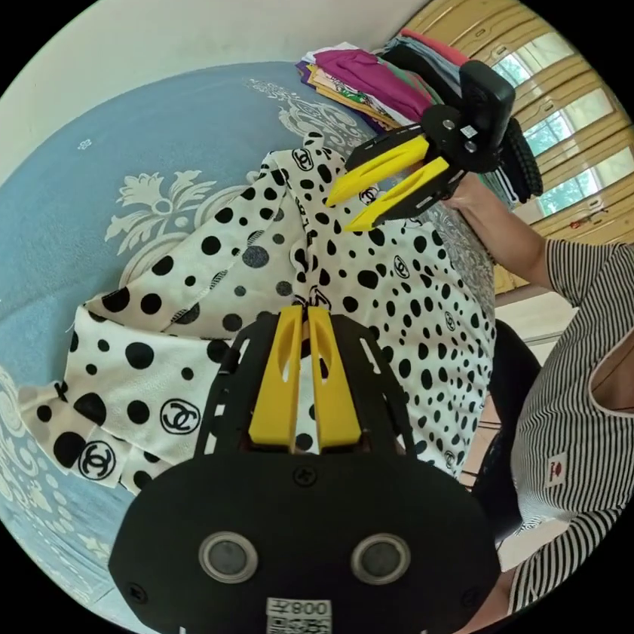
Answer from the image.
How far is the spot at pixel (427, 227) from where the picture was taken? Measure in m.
0.442 m, roughly.
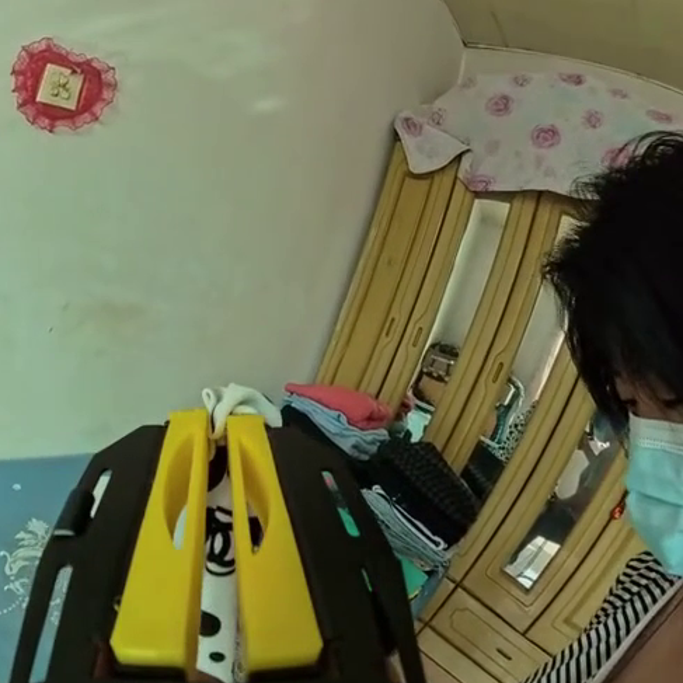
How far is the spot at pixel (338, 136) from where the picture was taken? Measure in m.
2.186 m, roughly.
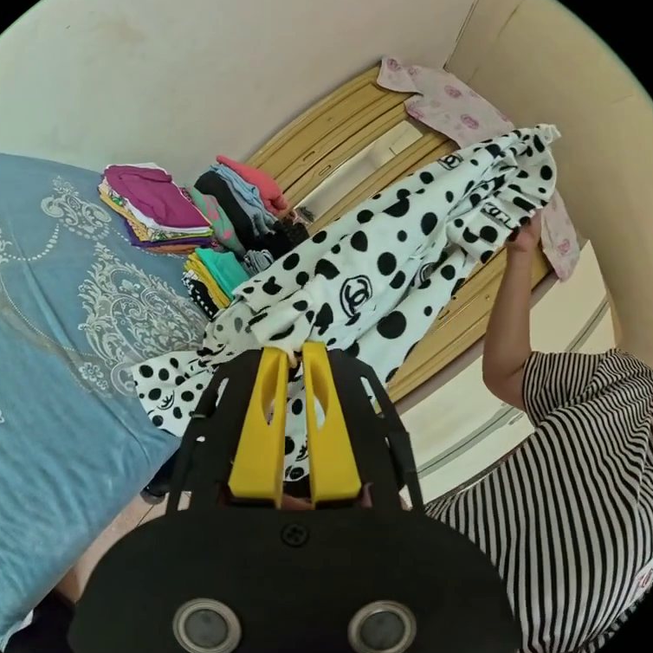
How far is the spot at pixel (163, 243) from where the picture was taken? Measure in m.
0.845 m, roughly.
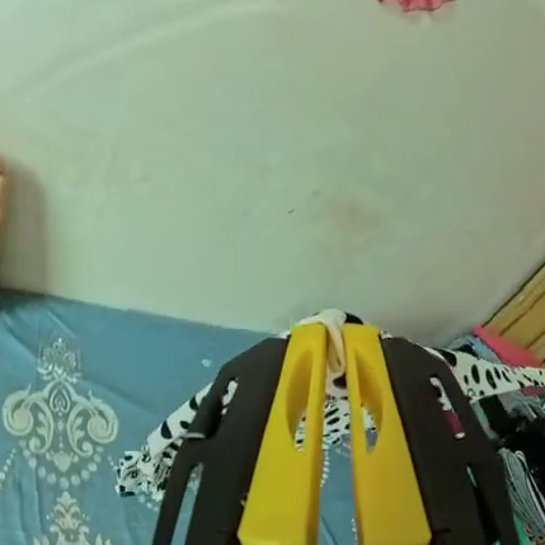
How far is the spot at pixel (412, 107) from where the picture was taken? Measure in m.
1.097 m, roughly.
